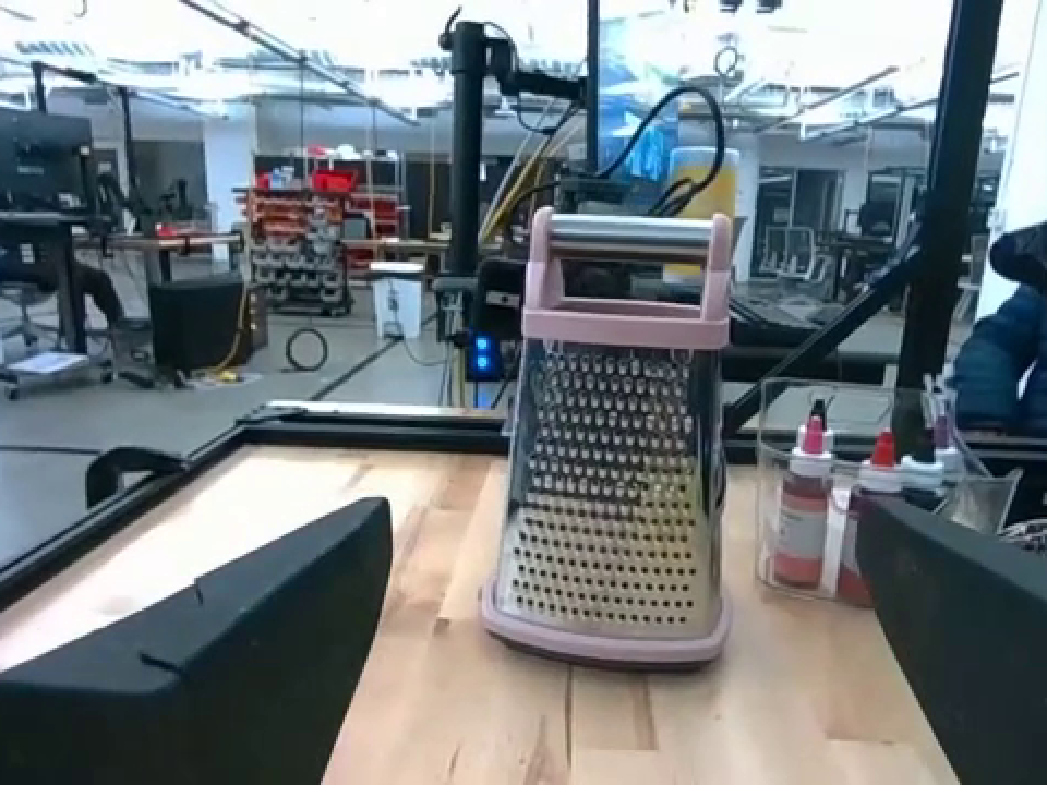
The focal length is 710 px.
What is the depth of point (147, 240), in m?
4.34
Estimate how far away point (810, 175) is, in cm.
427.8
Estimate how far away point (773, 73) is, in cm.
421.4
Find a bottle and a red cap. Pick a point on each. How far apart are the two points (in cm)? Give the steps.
Bottle: at (805, 498), depth ≈ 49.0 cm
Red cap: at (882, 456), depth ≈ 47.2 cm
Difference across the image ≈ 5.5 cm
Depth difference = 49.0 − 47.2 = 1.8 cm
Total distance = √(difference across the image² + depth difference²) = √(5.5² + 1.8²) = 5.8 cm
